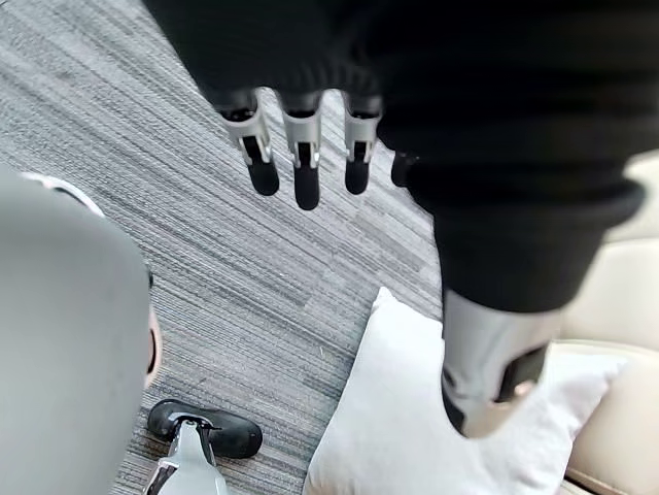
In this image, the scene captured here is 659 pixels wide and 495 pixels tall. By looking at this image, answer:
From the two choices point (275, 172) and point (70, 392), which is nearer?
point (70, 392)

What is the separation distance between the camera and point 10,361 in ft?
0.337

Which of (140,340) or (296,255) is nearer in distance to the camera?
(140,340)

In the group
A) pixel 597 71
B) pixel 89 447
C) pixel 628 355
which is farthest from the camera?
pixel 628 355

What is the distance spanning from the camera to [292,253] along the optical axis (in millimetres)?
655

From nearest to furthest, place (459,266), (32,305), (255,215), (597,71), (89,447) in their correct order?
1. (597,71)
2. (459,266)
3. (32,305)
4. (89,447)
5. (255,215)

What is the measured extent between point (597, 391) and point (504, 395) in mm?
517

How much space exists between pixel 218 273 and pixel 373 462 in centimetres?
41.8

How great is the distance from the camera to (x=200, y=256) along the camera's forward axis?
589 mm

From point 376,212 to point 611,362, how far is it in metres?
0.495

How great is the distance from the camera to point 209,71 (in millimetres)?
74

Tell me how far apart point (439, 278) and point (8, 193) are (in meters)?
0.777

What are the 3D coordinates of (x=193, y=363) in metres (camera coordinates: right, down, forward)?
(-0.263, 0.194, 0.562)

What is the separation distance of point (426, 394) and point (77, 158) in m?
0.701

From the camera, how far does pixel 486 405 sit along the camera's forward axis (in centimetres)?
8.0

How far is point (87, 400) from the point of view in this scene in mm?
128

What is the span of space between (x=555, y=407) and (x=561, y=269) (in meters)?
0.479

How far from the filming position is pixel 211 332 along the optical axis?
1.901 ft

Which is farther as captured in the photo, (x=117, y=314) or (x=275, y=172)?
(x=275, y=172)

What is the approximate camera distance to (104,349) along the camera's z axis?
0.430 ft

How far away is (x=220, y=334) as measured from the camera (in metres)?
0.585

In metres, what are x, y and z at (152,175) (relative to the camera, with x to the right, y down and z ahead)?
(-0.340, -0.145, 0.571)

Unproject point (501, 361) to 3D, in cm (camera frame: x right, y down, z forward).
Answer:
(3.7, 2.4, 7.1)
